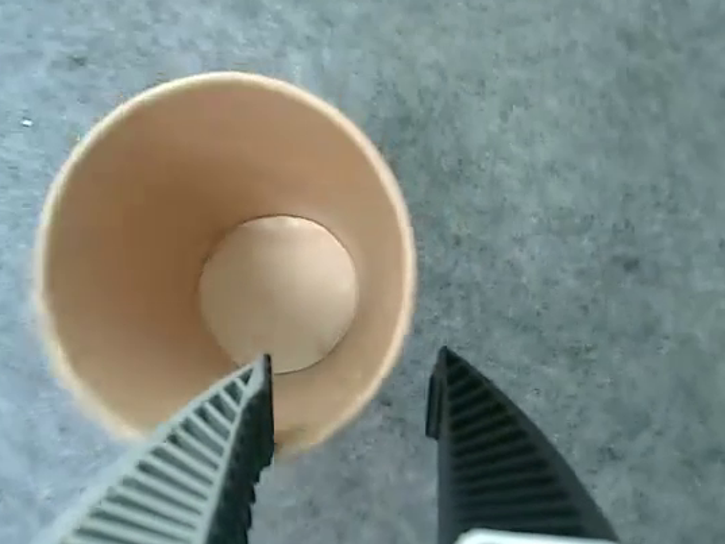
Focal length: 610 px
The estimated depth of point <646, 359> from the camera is 19.6 centimeters.
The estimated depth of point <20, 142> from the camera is 21.4 centimeters.
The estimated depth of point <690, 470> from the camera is 19.0 centimeters.
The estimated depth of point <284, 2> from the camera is 22.1 centimeters.
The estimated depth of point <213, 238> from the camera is 19.4 centimeters.
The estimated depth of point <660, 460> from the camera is 19.0 centimeters.
